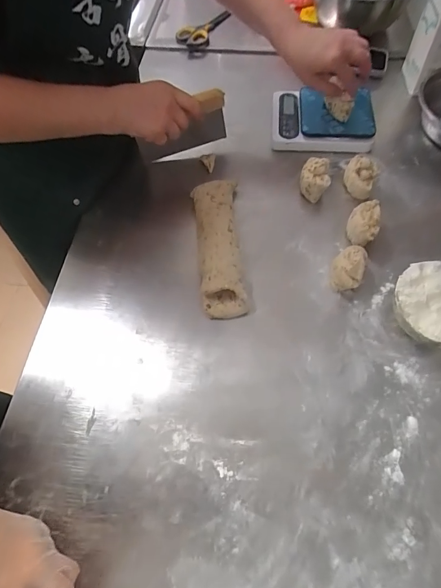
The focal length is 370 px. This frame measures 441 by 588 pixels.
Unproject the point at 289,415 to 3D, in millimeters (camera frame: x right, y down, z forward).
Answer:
(81, 144, 437)

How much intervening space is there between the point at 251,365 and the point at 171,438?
130 mm

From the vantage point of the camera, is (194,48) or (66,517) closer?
(66,517)

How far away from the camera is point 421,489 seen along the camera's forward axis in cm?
40.0

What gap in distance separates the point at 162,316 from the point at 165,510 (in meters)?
0.51

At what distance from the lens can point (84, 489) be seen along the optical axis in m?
0.41

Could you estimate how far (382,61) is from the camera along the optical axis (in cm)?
73.2

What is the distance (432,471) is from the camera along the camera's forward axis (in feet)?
1.34

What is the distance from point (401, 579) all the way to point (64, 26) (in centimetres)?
68.5

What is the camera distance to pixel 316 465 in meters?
0.41

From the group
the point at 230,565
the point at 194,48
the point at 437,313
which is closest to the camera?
the point at 230,565

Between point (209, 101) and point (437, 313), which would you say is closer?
point (437, 313)

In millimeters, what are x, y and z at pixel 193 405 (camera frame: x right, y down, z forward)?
(-32, 135, 449)

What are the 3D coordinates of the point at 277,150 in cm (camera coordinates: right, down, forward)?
(10.0, -25.4, 65.5)

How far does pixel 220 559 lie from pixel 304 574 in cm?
8.5

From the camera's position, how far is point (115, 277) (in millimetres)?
814

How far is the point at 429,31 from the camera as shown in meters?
0.63

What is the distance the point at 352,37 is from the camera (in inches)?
21.11

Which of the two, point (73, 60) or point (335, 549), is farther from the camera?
point (73, 60)

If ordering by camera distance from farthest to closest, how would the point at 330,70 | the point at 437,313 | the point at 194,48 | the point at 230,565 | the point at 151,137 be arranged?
the point at 194,48
the point at 330,70
the point at 151,137
the point at 437,313
the point at 230,565

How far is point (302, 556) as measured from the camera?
37.6 cm

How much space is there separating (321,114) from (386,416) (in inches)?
20.45

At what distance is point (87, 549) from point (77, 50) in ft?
1.85
